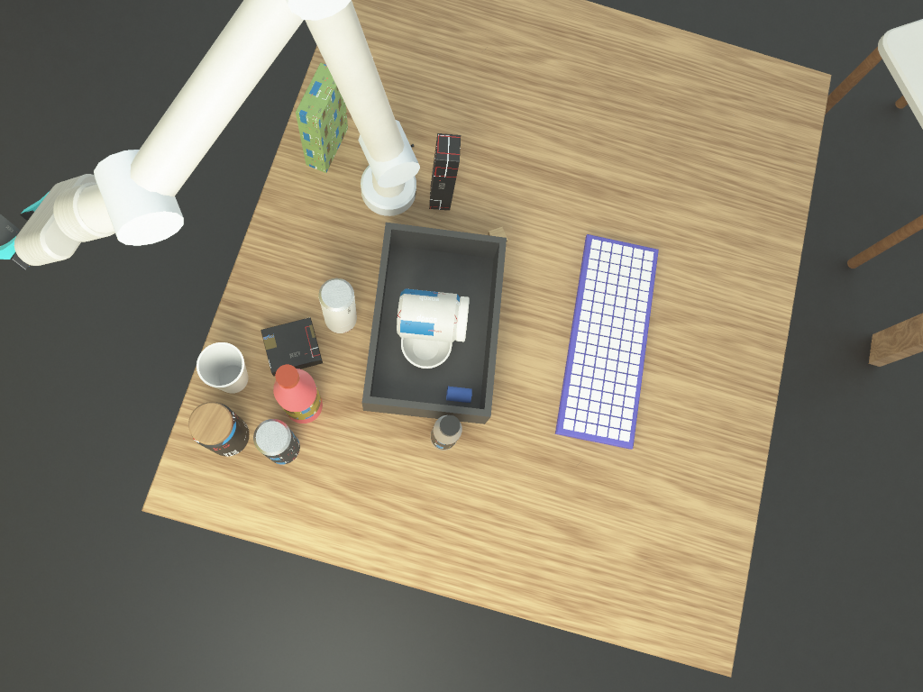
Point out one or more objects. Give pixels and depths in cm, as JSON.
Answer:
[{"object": "can", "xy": [276, 441], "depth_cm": 111.3}, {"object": "keyboard", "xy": [607, 342], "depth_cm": 132.2}]

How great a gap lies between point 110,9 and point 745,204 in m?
1.72

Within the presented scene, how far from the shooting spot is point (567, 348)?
52.39 inches

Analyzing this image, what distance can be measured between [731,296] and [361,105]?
0.74m

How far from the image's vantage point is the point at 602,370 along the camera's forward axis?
130.9 cm

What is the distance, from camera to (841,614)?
187.9 centimetres

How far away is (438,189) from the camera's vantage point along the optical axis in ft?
4.24

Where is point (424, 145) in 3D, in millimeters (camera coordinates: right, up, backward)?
(-67, 358, -1398)

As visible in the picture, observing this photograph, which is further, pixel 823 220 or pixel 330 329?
pixel 823 220

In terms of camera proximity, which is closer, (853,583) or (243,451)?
(243,451)

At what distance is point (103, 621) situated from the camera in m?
1.72

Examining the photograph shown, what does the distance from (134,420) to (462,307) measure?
1013 millimetres

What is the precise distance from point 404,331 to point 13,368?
1.15m

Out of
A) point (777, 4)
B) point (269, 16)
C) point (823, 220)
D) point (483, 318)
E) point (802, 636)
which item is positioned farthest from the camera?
point (777, 4)

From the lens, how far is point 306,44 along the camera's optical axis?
2.12m

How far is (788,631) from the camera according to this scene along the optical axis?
1858mm

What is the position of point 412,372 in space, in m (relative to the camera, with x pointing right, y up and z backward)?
(-0.081, -0.044, -1.291)

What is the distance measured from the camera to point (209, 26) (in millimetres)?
2102
